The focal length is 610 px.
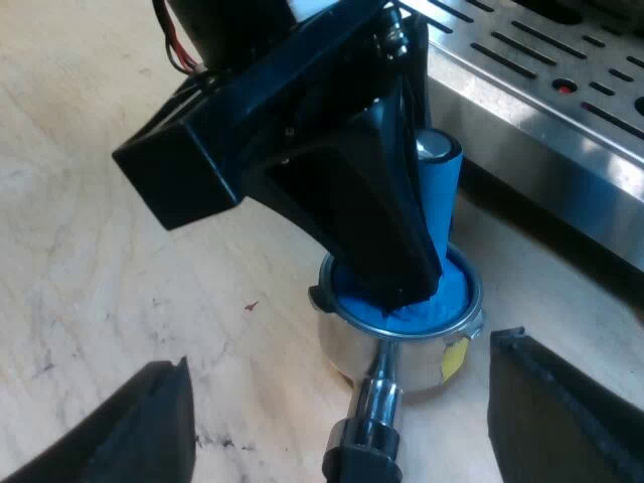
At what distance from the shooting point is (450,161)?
0.18m

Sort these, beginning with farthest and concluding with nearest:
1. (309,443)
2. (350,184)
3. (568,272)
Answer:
(568,272)
(309,443)
(350,184)

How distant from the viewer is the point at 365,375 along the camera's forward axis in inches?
8.57

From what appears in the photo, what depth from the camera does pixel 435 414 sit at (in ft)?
0.77

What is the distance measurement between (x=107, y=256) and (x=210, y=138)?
172mm

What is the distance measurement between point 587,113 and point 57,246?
0.789ft

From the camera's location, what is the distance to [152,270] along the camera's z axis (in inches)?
10.86

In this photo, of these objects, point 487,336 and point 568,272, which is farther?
point 568,272

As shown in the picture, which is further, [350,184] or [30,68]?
[30,68]

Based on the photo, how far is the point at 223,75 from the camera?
0.15m

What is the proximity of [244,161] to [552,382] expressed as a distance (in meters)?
0.08

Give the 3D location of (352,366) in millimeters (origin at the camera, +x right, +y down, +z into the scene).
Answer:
(8, 41, 221)

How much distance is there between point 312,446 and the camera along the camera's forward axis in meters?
0.22

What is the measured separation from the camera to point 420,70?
0.605 feet

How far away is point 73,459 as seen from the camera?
7.5cm

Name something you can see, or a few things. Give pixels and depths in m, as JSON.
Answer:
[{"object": "metal holder", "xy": [347, 340], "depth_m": 0.213}, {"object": "blue tamper", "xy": [441, 191], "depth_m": 0.187}]

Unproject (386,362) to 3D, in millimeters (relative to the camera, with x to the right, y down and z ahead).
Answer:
(19, 38, 212)

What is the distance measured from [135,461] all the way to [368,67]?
0.12 m
